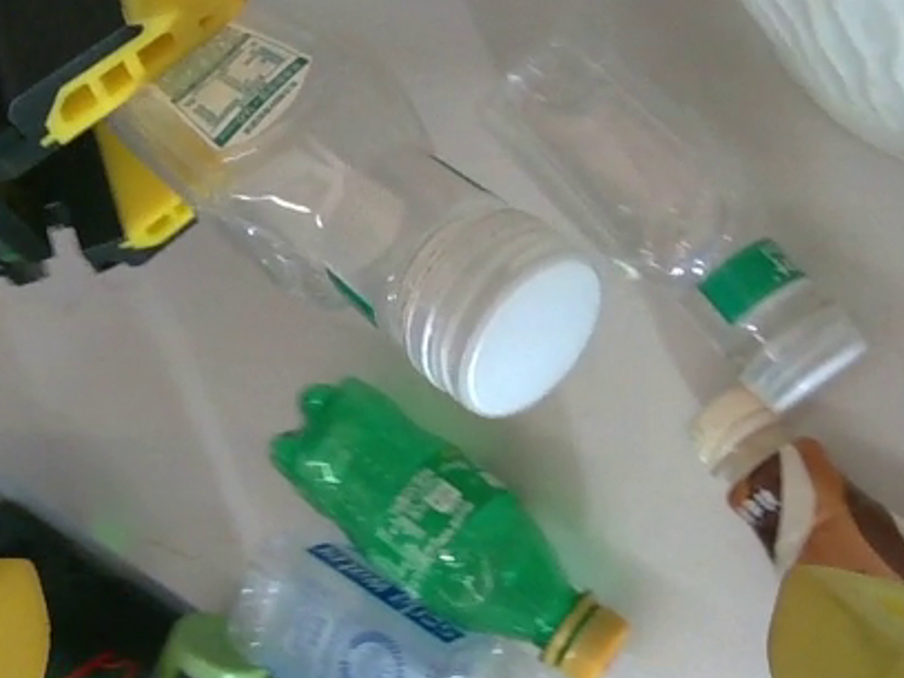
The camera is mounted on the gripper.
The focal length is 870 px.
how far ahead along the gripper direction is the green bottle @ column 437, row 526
~18.5 centimeters.
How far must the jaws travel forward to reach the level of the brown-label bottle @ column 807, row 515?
~15.2 centimeters.
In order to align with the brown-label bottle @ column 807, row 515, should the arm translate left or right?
Right.
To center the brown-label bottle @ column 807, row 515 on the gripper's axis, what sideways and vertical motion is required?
13.1 centimeters to the right, 11.8 centimeters down.
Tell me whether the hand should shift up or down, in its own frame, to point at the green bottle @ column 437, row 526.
Down.
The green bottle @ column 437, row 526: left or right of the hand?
Right.
